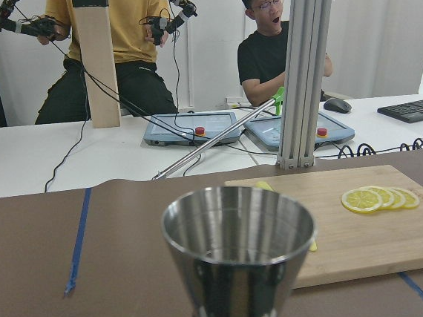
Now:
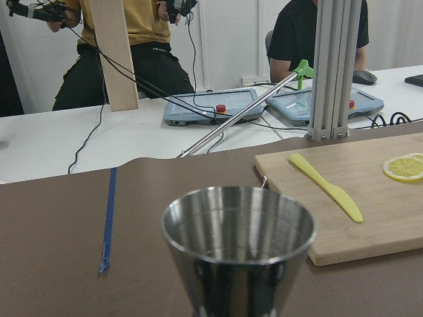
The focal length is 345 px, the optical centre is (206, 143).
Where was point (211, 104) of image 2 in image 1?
[191, 125]
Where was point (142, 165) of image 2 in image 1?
[117, 186]
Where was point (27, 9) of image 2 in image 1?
[15, 24]
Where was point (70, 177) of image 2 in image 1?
[46, 196]
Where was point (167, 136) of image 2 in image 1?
[145, 156]
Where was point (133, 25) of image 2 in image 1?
[121, 44]
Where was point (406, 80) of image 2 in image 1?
[378, 110]
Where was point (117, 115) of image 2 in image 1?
[98, 132]
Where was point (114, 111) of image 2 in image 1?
[96, 128]
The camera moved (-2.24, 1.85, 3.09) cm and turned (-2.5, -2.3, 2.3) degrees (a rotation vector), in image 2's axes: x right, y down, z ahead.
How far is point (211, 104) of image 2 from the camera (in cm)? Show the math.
Match in image 1: (191, 125)
Lens distortion: small
With the camera's turn undone = (191, 125) rotated by (2.5, 2.3, -2.3) degrees = (204, 110)
Shift in x = 204 − 211 = -7 px, too small to triangulate
Estimated depth ≈ 109.7 cm
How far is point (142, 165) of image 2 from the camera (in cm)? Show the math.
Match in image 1: (117, 186)
Lens distortion: small
With the camera's turn undone = (117, 186) rotated by (2.5, 2.3, -2.3) degrees = (133, 174)
Shift in x = 133 − 142 = -9 px, too small to triangulate
Estimated depth ≈ 60.1 cm
